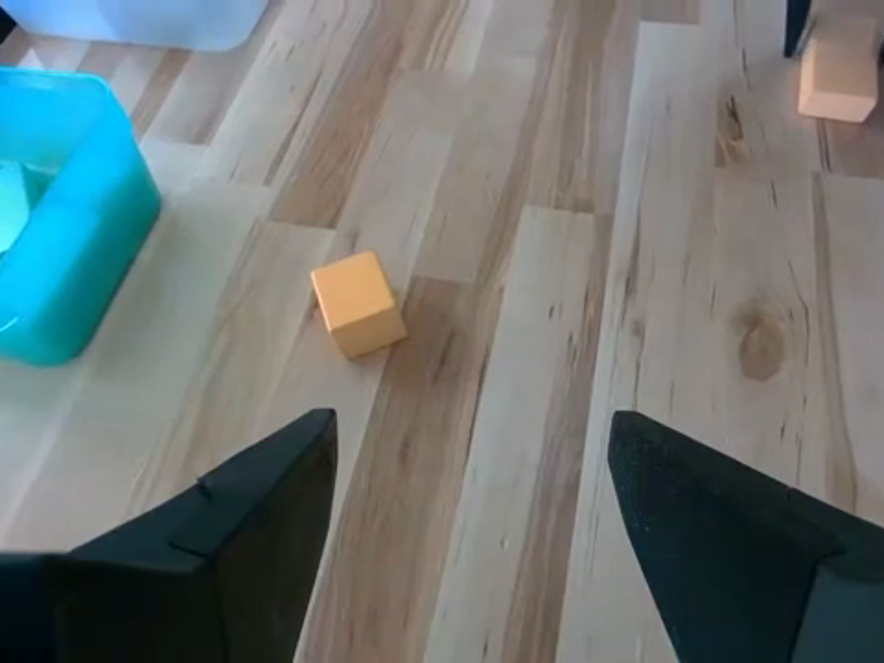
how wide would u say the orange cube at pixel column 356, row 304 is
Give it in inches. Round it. 1in.
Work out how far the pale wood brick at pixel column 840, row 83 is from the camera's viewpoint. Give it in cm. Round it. 29cm.
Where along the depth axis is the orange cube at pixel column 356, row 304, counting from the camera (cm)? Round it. 24cm.
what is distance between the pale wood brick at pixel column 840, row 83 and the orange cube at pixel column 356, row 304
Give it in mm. 263mm.
